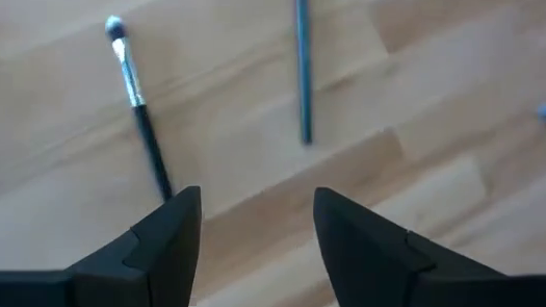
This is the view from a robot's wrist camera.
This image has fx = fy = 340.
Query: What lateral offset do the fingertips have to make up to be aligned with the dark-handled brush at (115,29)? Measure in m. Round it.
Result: The lateral shift required before the jaws line up with the dark-handled brush at (115,29) is 0.08 meters left.
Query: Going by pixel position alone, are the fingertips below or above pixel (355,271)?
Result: In the image, the fingertips are above pixel (355,271).
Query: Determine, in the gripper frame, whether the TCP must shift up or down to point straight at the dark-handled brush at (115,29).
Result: In the gripper's frame, the vertical direction toward the dark-handled brush at (115,29) is up.
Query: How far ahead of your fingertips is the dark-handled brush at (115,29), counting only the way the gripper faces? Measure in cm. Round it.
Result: Moving straight along its axis, the tool tip reaches the level of the dark-handled brush at (115,29) after 11 centimeters.
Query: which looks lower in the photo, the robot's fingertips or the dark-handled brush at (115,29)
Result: In the photo, the robot's fingertips appear lower than the dark-handled brush at (115,29).
